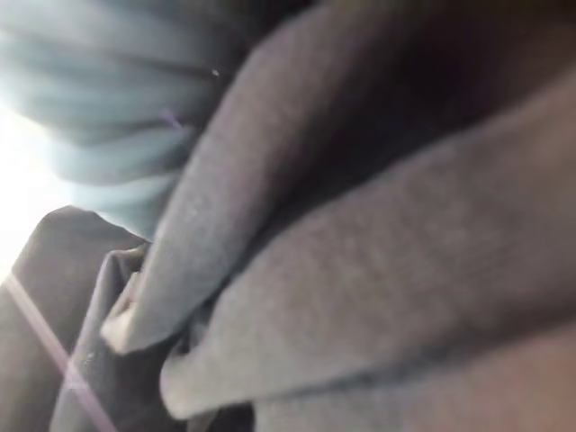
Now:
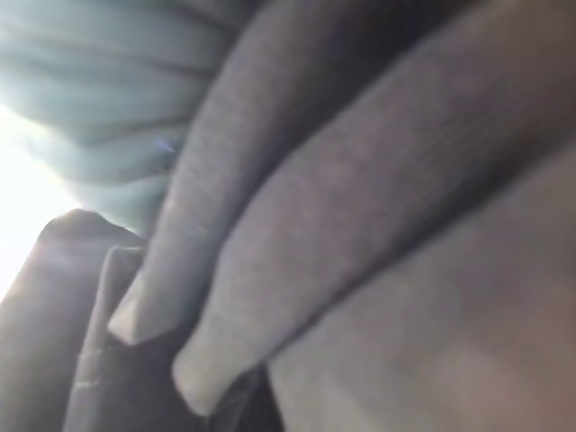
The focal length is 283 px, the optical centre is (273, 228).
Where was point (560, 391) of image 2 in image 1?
out of view
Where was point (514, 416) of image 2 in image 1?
out of view
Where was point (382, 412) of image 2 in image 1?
out of view
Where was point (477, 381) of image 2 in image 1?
out of view
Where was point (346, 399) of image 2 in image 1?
out of view
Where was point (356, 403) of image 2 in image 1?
out of view
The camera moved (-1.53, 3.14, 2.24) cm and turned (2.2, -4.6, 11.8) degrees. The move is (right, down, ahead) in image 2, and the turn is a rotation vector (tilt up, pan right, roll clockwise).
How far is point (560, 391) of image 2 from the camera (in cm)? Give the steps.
Match in image 1: out of view, so can't triangulate
Estimated depth: about 4.8 cm
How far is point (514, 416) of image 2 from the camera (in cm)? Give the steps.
Match in image 1: out of view, so can't triangulate
Estimated depth: about 5.1 cm
